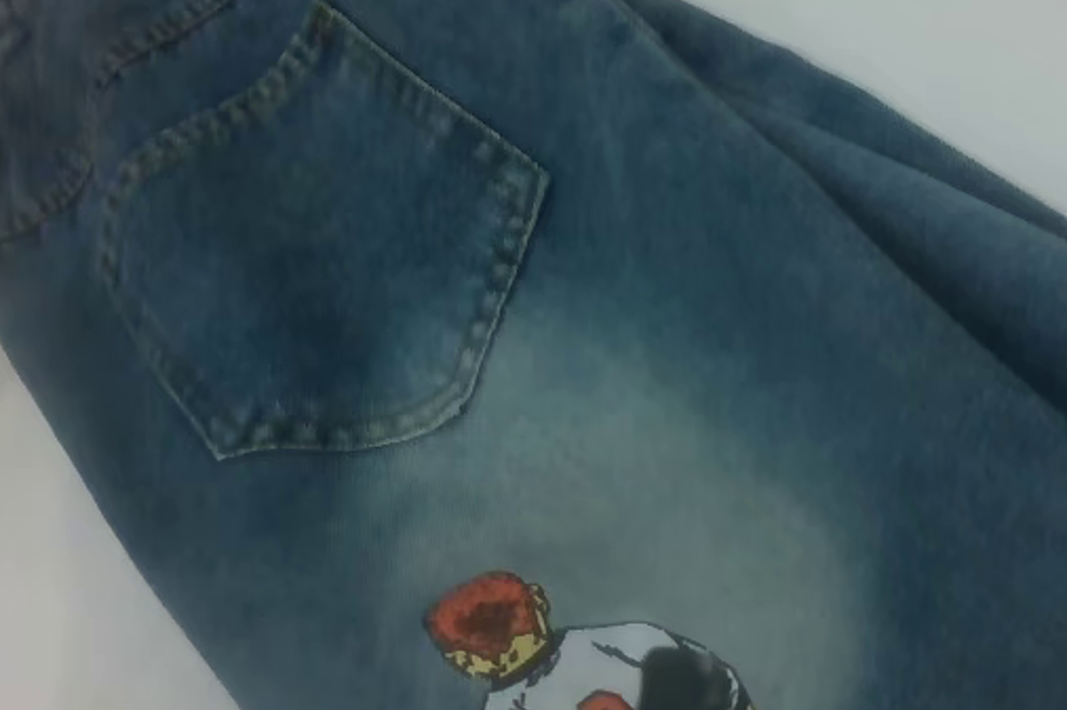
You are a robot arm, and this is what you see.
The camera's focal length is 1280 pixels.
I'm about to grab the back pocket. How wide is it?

Best guess: 10.2 cm.

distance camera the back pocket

Approximately 32.3 cm.

